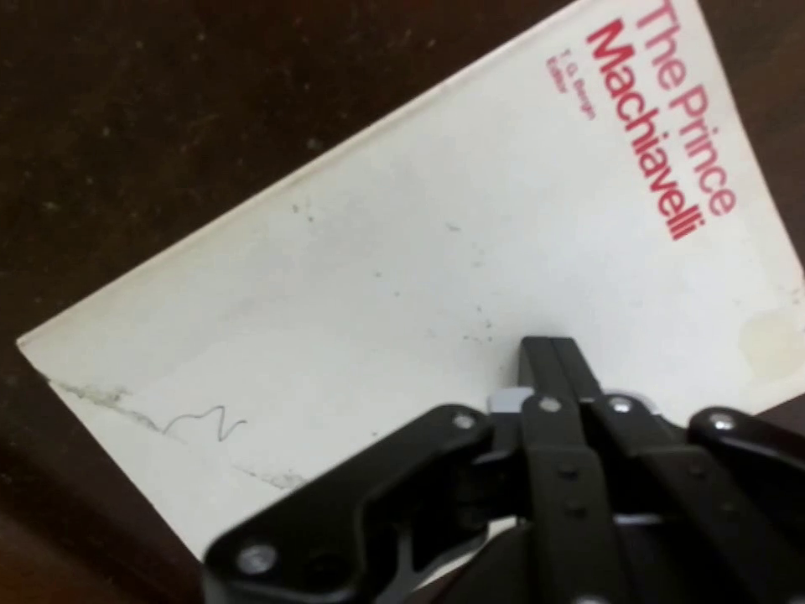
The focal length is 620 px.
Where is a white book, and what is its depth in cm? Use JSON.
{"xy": [543, 206], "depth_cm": 16.4}
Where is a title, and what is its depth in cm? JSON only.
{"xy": [682, 210], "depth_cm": 16.7}
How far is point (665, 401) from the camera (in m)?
0.184
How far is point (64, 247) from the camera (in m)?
0.157
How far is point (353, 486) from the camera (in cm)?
10.0
